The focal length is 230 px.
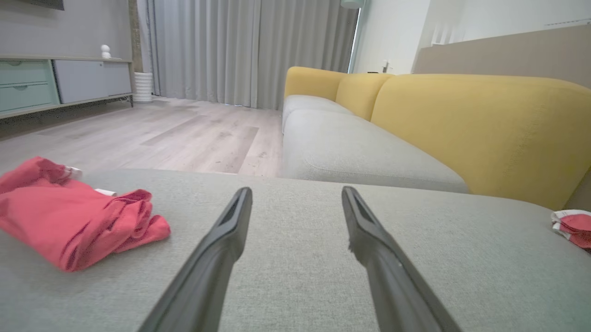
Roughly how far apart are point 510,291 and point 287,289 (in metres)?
0.249

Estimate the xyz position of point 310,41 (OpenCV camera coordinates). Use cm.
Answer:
(22.5, -197.4, 327.3)

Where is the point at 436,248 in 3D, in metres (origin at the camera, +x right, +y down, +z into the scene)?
(0.182, 0.094, 0.287)

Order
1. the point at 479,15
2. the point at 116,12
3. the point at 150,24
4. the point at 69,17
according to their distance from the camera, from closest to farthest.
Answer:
1. the point at 479,15
2. the point at 69,17
3. the point at 116,12
4. the point at 150,24

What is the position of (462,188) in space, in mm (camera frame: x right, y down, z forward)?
(534, 41, 709)

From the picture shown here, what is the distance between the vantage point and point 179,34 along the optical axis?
10.268 ft

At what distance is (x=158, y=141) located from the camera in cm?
162.2

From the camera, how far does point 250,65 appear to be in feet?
10.906

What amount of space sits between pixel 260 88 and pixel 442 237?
3560mm

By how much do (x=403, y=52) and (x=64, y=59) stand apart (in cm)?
264.6

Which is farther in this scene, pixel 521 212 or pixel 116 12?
pixel 116 12

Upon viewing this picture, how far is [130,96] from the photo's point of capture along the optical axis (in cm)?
246.5

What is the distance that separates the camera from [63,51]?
74.69 inches

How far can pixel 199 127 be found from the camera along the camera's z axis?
2080 millimetres

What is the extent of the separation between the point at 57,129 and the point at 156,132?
668 mm

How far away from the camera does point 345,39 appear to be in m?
3.289

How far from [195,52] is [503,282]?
3919 millimetres

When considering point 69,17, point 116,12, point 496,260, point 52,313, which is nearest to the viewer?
point 52,313

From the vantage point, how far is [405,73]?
1.803 m

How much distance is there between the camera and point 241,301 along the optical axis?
0.196 meters

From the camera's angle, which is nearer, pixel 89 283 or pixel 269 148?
pixel 89 283

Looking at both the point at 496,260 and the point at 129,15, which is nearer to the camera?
the point at 496,260

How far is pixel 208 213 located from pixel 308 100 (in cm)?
201.9
